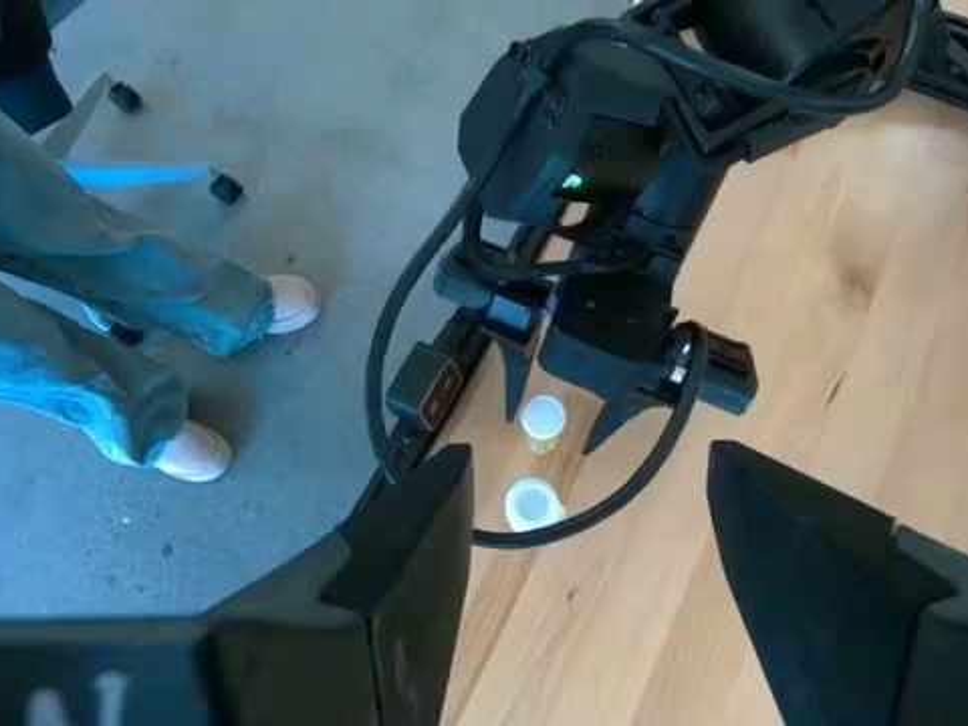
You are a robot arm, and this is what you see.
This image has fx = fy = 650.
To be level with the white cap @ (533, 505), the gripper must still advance 0.226 m.
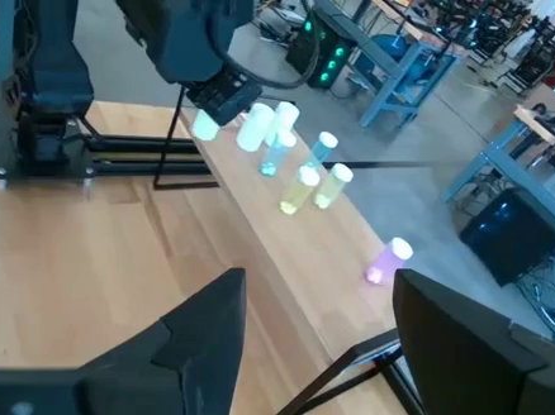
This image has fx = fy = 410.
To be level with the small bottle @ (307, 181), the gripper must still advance 0.366 m.
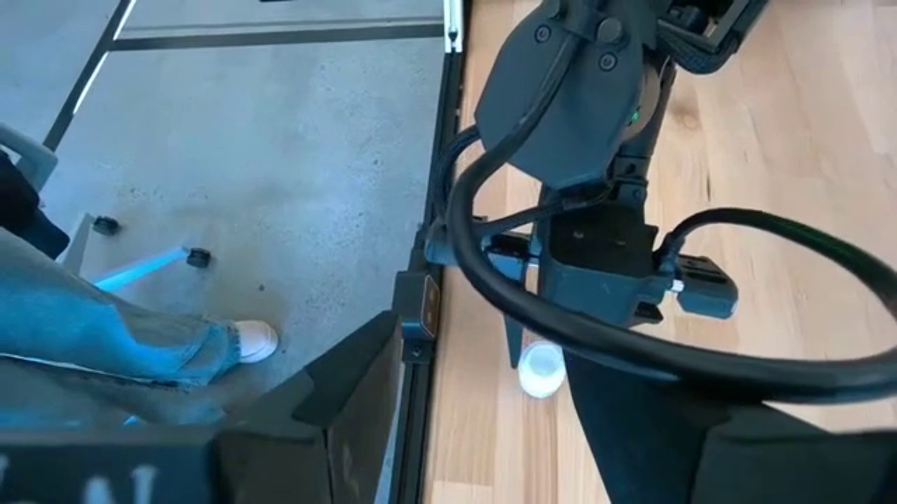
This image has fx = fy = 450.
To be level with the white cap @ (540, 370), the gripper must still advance 0.160 m.
